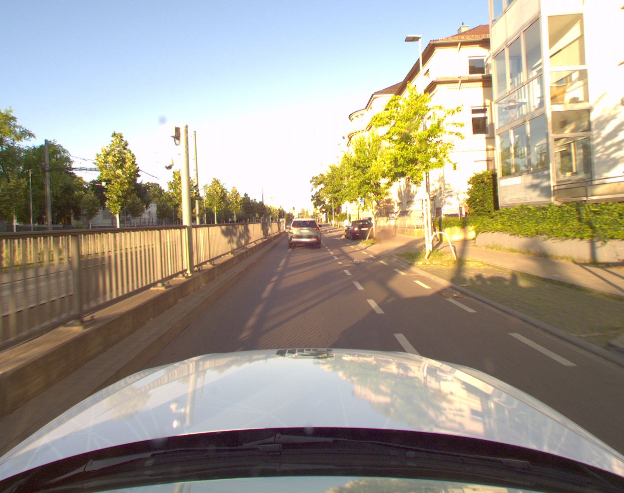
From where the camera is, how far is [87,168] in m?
30.5

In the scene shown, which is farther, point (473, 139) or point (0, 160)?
point (0, 160)

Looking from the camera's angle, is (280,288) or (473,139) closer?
(280,288)

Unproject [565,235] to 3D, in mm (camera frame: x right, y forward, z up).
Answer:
(6753, 9497, 321)

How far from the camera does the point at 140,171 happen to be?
18.2 meters

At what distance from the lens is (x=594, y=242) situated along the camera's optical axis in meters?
8.74

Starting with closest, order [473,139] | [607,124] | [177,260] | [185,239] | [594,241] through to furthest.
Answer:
[177,260] < [185,239] < [594,241] < [607,124] < [473,139]

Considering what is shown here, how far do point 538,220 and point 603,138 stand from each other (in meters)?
2.95

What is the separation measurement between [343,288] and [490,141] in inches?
782

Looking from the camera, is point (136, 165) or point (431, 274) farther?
point (136, 165)

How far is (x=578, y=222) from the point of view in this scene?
965 centimetres

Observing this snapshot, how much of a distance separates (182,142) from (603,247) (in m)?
9.96

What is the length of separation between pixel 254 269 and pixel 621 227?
9.36m

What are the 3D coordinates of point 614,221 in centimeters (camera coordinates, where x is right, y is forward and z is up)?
(716, 845, 61)

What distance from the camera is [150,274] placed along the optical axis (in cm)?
529

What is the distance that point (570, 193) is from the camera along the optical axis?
10.2 metres

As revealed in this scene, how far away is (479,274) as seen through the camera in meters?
8.77

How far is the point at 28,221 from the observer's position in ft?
199

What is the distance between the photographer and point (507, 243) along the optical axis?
12.5 m

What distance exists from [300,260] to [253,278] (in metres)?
3.99

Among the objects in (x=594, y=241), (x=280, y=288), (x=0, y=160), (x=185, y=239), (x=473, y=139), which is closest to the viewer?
(x=185, y=239)

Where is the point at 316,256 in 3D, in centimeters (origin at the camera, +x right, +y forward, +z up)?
(12, 1455, -38)

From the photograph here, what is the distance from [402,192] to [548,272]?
990 inches
